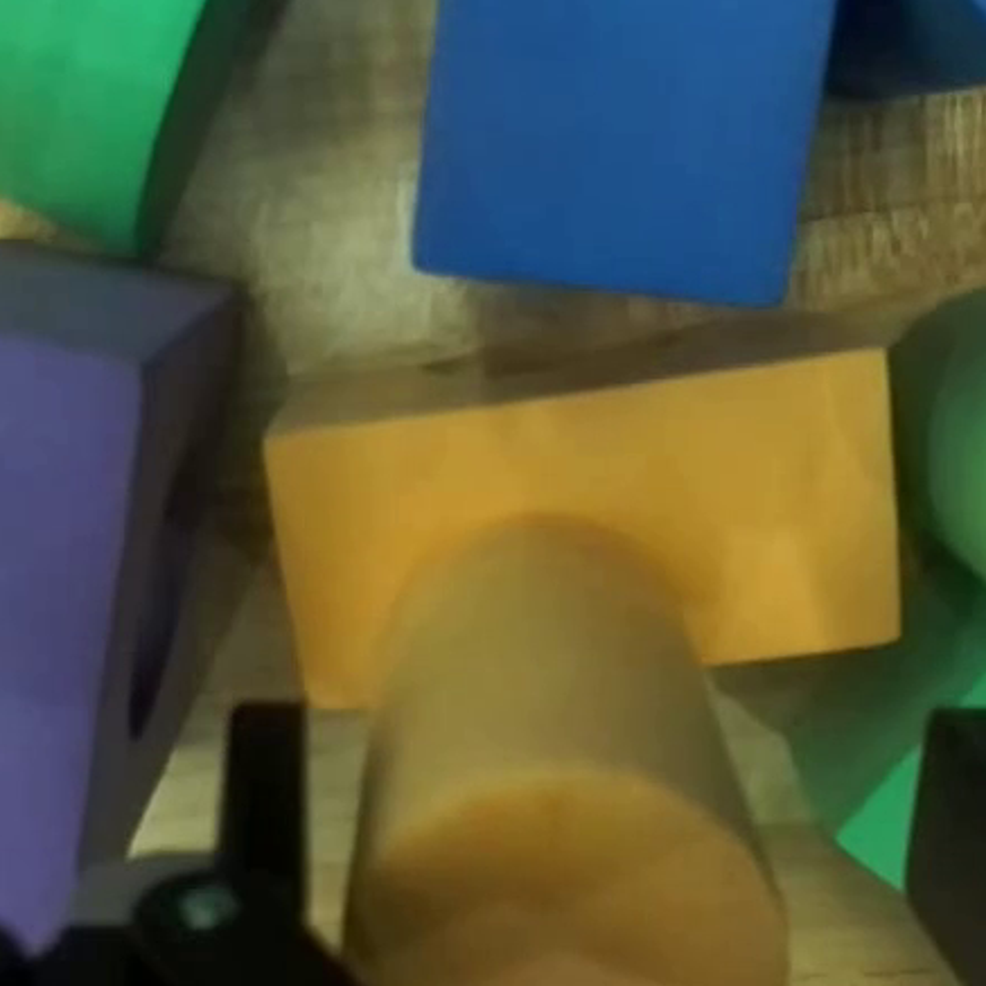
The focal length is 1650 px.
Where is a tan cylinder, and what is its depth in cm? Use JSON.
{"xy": [558, 797], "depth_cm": 13.5}
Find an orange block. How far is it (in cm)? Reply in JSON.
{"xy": [750, 504], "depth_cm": 19.9}
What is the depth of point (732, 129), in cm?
15.3
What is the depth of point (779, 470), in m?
0.198
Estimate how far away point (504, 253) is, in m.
0.159
